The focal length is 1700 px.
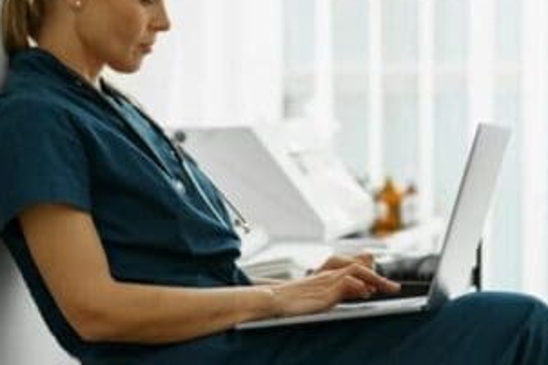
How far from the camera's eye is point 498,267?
13.3 ft

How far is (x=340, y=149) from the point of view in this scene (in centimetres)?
415

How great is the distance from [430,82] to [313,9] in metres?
0.36

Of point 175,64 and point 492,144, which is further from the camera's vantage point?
point 175,64

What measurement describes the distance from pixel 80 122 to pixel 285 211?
104cm

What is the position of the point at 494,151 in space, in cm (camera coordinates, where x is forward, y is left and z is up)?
(253, -33, 5)

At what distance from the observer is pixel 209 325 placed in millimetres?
2326

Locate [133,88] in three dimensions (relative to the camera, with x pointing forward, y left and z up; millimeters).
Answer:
(3109, 257, 172)

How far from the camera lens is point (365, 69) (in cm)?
412

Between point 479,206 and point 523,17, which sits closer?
point 479,206

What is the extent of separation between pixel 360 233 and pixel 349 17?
2.48 ft

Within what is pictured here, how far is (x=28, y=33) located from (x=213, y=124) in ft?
4.30

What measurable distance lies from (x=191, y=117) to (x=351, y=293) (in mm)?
1287

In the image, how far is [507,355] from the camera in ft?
7.85

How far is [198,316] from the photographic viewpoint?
7.59 feet

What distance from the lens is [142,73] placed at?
125 inches

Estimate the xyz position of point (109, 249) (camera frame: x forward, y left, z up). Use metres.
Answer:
(2.35, 0.23, -0.09)

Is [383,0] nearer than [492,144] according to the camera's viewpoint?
No

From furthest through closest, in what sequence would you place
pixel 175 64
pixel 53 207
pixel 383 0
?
pixel 383 0 > pixel 175 64 > pixel 53 207

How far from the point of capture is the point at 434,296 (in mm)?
2364

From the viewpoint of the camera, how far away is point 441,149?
4.07m

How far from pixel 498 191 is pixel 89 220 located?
77.3 inches

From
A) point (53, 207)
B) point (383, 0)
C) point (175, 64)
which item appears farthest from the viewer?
point (383, 0)
